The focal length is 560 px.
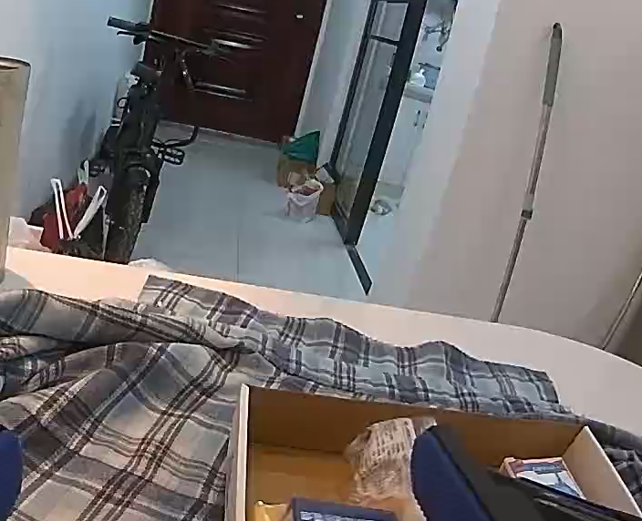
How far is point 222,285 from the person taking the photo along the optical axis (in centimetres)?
48.5

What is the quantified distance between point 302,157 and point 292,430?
3.17 metres

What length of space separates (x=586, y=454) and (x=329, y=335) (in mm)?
220

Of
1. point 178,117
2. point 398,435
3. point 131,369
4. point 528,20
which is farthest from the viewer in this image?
point 178,117

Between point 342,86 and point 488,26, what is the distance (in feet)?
6.38

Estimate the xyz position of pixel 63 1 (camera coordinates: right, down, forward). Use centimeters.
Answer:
(-84.9, -91.4, 163.9)

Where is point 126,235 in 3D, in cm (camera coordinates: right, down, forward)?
(-64.0, -8.5, 177.4)

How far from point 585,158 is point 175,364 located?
1615 mm

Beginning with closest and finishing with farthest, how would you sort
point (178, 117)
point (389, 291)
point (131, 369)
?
point (131, 369), point (389, 291), point (178, 117)

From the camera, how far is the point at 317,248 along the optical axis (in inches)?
104.95

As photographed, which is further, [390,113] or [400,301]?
[390,113]

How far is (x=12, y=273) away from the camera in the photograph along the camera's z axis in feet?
1.31

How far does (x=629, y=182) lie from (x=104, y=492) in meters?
1.86

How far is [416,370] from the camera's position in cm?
43.8

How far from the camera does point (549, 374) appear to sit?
1.685 ft

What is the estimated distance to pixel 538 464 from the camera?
0.33m

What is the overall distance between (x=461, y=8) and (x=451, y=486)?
70.11 inches

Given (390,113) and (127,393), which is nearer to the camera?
(127,393)

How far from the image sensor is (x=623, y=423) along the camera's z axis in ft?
1.54

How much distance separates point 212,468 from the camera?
0.940 feet

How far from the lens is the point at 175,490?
26.4cm

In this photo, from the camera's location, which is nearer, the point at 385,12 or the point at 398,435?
the point at 398,435

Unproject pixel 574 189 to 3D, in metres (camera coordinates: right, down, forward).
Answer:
(0.811, -0.222, 1.639)
